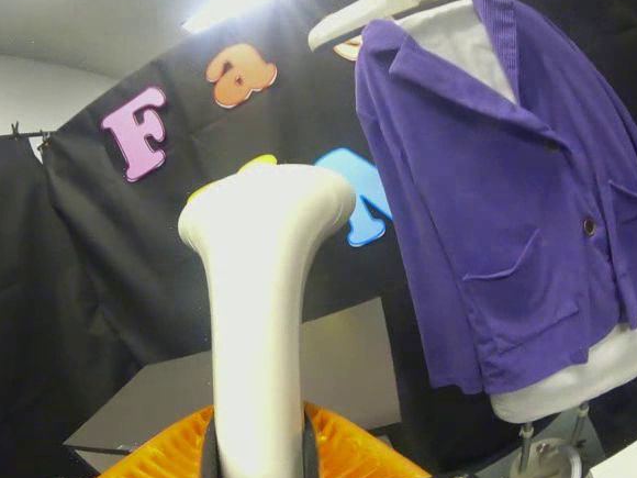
Depth-wise, which is further back, the white garment steamer near 260,324 or the spot at pixel 378,111?
the spot at pixel 378,111
distance from camera to the spot at pixel 280,412?
10.7 centimetres
Given the purple jacket near 507,204 and the spot at pixel 38,453, return the one closer to the camera.
the purple jacket near 507,204
